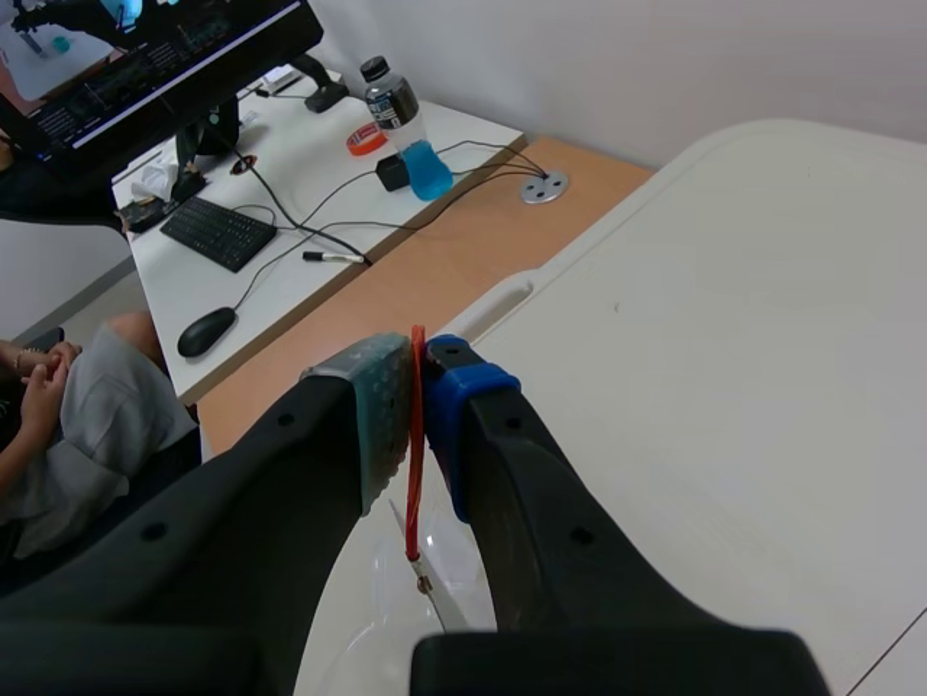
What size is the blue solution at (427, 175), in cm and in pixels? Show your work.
Actual size: about 8.9 cm
Opposite edges: (408, 146), (441, 195)
Size in pixels = sqrt((441 - 408)^2 + (195 - 146)^2) = 59 px
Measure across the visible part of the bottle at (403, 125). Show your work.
Actual size: about 22.4 cm
Opposite edges: (371, 59), (439, 197)
Size in pixels = sqrt((439 - 371)^2 + (197 - 59)^2) = 154 px
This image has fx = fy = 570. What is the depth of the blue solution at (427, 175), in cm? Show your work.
Depth = focal length * actual size / size in pixels = 570 * 8.9 / 59 = 86.0 cm
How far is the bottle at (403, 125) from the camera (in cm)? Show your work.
Depth = focal length * actual size / size in pixels = 570 * 22.4 / 154 = 82.9 cm
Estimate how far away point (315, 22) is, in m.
1.14
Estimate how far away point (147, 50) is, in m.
1.03
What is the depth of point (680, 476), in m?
0.27
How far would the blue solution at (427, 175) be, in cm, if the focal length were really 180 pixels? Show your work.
Depth = focal length * actual size / size in pixels = 180 * 8.9 / 59 = 27.2 cm
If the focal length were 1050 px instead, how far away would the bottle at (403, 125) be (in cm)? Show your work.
Depth = focal length * actual size / size in pixels = 1050 * 22.4 / 154 = 152.7 cm
